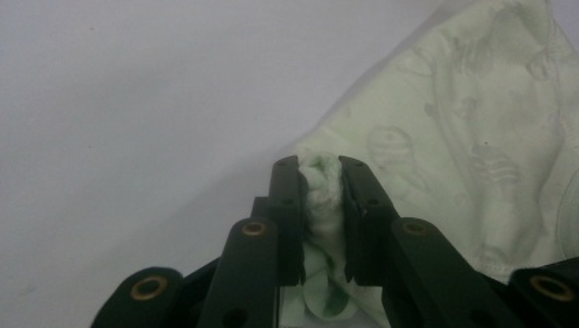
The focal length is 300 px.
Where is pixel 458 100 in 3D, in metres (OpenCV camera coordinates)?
(0.079, -0.030, 0.139)

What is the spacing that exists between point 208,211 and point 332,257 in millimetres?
46

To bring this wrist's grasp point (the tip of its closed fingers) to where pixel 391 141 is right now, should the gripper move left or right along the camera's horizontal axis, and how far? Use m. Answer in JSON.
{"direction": "right", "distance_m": 0.025}

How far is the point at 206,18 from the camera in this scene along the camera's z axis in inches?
5.75

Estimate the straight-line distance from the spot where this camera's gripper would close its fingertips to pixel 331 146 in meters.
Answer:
0.020

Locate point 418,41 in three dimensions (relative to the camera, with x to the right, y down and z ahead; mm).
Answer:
(67, -64, 153)

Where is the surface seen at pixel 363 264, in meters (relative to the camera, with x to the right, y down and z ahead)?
(0.018, 0.024, 0.072)

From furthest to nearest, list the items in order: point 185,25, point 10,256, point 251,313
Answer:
point 185,25 → point 10,256 → point 251,313

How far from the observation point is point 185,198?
0.103 meters

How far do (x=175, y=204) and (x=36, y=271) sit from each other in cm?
4.1

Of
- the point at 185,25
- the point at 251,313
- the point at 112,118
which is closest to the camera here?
the point at 251,313

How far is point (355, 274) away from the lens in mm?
74

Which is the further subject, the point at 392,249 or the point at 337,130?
the point at 337,130

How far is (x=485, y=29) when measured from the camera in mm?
163

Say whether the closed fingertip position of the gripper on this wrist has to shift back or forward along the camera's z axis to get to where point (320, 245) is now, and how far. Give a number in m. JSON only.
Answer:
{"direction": "back", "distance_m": 0.029}

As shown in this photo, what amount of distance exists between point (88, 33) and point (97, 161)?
64 millimetres

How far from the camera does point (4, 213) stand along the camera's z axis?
0.089 m

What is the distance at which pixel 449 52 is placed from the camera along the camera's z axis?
155 millimetres

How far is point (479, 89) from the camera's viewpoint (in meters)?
0.156

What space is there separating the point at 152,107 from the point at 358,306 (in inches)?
4.02

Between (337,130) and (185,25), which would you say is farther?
(185,25)

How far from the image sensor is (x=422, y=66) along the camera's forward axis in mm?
132

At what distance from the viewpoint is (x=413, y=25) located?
0.179m

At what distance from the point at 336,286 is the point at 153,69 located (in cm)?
11.1

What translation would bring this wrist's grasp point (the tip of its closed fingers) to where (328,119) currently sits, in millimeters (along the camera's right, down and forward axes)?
(7, -27, 14)

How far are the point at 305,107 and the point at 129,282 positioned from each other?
9.8 centimetres
